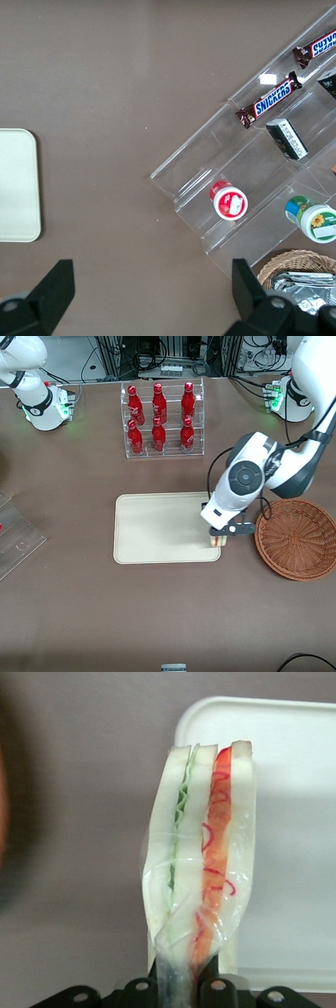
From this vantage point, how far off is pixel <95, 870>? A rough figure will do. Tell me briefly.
Maybe 32cm.
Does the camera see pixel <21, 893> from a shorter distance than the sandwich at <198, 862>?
no
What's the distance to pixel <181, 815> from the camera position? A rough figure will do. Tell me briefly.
Close to 17cm.
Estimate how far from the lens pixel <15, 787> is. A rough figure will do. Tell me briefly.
Estimated at 31cm.
